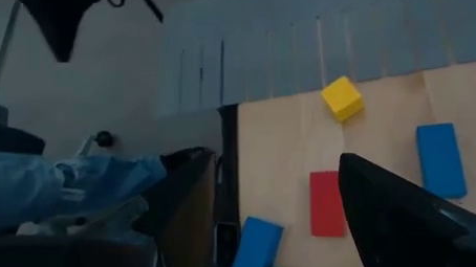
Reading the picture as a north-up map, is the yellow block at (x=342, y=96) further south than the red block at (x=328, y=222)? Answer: no
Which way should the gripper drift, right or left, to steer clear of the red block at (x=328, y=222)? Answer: left
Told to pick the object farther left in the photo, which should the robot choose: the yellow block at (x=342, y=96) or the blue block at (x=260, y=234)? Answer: the blue block
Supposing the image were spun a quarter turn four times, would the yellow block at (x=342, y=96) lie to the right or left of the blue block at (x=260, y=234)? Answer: right
